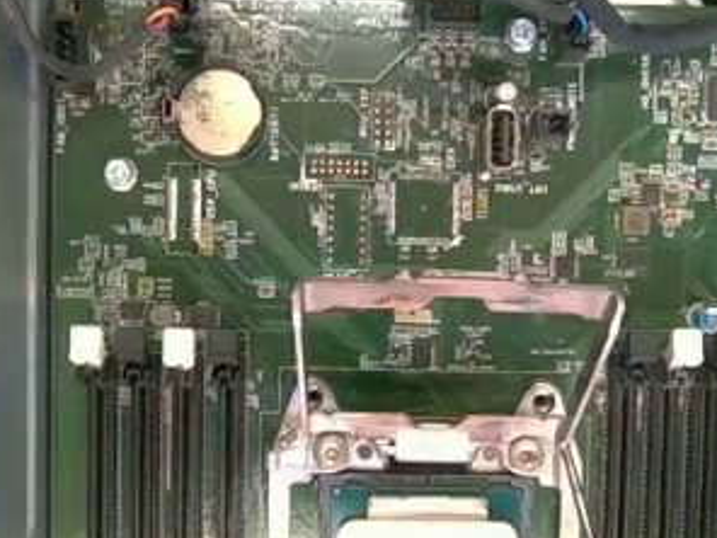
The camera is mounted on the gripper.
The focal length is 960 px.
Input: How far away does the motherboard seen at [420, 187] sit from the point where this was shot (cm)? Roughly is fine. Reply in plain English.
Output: The camera is separated from the motherboard seen at [420, 187] by 24 centimeters.
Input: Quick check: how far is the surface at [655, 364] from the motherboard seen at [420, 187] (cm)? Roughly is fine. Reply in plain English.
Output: The 3D distance between the surface at [655, 364] and the motherboard seen at [420, 187] comes to 7 centimeters.
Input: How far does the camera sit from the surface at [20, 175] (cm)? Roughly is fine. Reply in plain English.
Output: By my estimate, the surface at [20, 175] is 22 centimeters from the camera.
